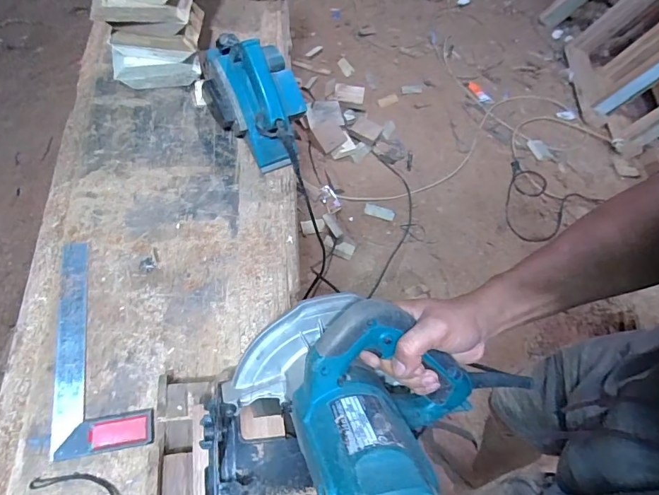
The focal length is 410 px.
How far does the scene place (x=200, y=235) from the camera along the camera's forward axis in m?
0.653

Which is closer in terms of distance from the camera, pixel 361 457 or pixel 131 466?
pixel 361 457

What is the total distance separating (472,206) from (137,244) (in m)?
1.348

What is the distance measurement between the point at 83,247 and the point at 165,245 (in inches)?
4.92

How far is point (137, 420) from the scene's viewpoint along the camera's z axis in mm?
526

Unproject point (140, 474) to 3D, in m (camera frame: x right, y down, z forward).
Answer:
(-0.243, 0.290, 0.504)

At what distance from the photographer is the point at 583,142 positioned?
206.2cm

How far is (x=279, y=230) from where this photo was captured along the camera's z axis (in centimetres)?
69.1

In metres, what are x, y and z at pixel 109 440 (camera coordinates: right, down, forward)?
(-0.287, 0.251, 0.509)

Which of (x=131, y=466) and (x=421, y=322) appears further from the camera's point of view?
(x=131, y=466)

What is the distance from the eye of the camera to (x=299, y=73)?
185.9 cm

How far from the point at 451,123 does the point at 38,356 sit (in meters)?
1.831

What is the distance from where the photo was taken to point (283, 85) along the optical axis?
71.2 centimetres

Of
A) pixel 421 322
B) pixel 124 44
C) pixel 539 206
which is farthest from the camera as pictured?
pixel 539 206

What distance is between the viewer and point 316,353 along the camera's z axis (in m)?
0.383

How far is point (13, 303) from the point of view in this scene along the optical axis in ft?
4.461

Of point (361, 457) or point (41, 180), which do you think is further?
point (41, 180)

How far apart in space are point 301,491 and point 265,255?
34.0 cm

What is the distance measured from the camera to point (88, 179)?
65.3cm

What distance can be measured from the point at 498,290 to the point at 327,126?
1311mm

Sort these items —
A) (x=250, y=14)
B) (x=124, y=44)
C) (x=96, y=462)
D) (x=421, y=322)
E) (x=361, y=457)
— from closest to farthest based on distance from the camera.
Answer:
(x=361, y=457)
(x=421, y=322)
(x=96, y=462)
(x=124, y=44)
(x=250, y=14)

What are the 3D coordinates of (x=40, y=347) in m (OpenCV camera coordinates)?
(-0.408, 0.141, 0.541)

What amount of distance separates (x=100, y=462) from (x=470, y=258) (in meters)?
1.327
